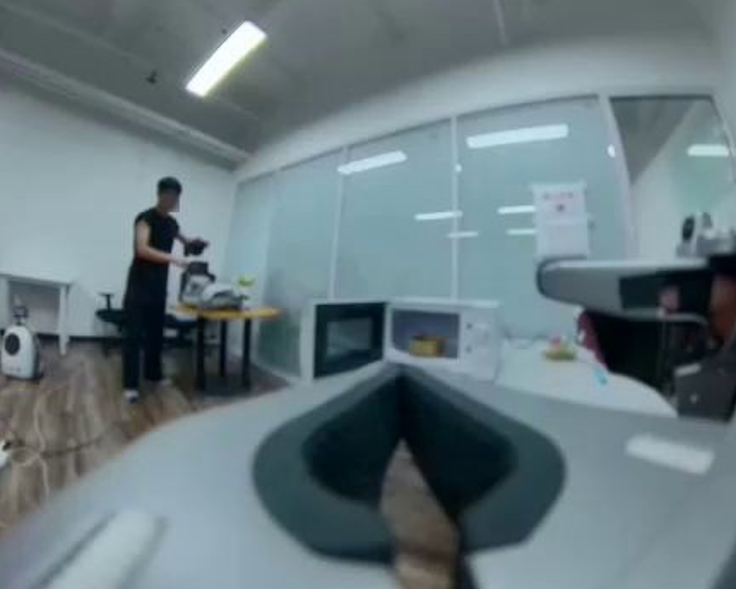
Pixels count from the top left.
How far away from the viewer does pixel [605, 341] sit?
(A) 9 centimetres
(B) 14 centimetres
B

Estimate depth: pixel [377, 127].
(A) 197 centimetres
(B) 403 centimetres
A

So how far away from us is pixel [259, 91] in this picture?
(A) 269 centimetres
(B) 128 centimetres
A

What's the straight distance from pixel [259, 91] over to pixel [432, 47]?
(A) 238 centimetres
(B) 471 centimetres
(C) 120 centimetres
A

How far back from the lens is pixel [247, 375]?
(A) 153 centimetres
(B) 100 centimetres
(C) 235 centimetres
C

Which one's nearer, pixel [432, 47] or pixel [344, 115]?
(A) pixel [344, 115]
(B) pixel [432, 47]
B

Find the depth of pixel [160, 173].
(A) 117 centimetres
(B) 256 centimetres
B

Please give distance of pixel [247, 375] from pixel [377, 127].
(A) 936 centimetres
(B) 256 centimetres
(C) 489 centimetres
B

